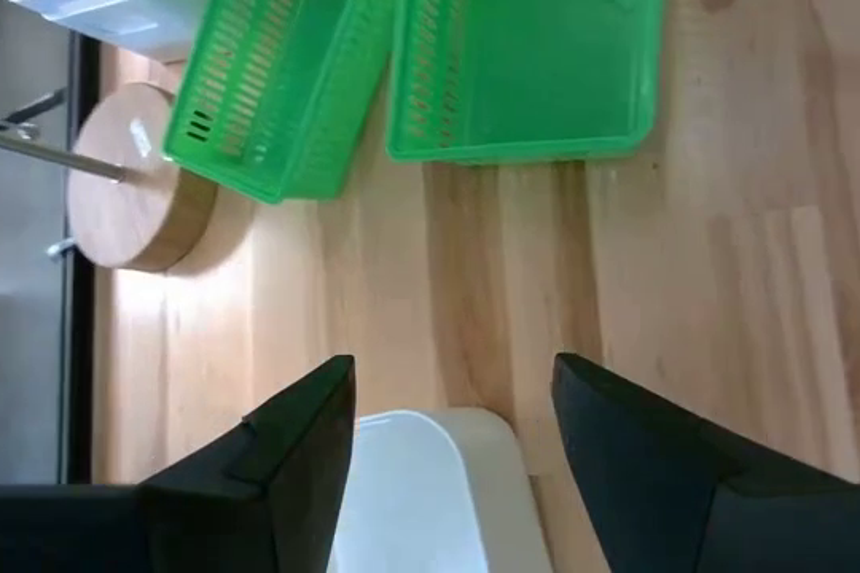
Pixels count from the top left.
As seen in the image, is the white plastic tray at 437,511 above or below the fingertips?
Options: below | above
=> below
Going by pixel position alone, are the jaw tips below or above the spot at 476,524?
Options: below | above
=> above
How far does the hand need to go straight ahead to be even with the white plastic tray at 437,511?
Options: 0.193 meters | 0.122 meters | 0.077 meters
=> 0.122 meters
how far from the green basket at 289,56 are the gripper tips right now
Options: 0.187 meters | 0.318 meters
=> 0.318 meters
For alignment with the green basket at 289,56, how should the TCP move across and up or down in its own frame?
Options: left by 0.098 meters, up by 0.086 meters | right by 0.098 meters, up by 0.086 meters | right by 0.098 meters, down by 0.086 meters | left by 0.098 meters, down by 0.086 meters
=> left by 0.098 meters, up by 0.086 meters
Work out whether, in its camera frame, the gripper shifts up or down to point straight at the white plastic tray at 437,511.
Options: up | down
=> down
